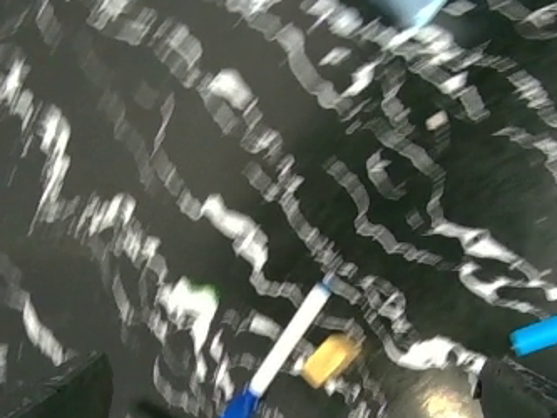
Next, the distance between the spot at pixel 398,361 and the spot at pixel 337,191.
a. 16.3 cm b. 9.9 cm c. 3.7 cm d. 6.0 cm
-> b
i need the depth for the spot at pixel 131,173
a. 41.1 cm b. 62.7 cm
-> a
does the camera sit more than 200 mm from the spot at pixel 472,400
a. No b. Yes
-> b
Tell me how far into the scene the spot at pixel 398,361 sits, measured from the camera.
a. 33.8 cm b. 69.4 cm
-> a
